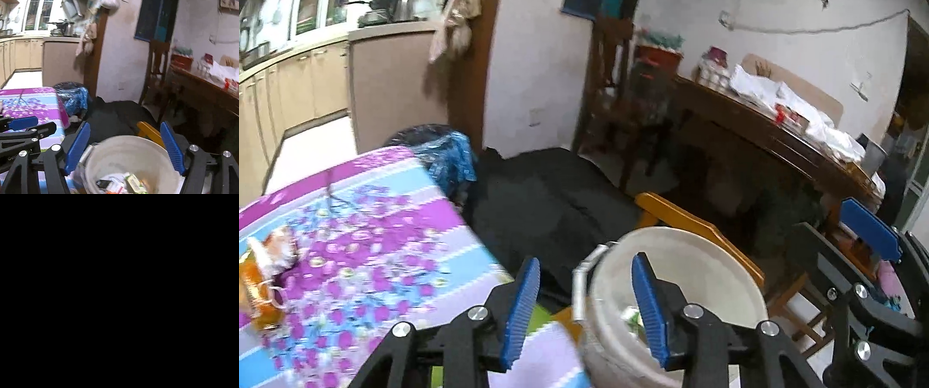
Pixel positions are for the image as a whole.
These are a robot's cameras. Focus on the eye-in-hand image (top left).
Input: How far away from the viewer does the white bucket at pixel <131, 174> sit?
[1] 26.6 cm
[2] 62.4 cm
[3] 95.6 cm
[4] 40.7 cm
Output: [4]
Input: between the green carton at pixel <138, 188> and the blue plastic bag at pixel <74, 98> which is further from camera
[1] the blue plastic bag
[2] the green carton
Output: [1]
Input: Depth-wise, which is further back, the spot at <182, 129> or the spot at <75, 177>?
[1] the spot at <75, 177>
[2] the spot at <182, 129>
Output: [2]
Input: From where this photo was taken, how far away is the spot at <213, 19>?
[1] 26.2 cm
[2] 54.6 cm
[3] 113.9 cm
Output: [3]
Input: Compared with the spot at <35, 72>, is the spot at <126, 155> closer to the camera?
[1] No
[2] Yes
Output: [2]
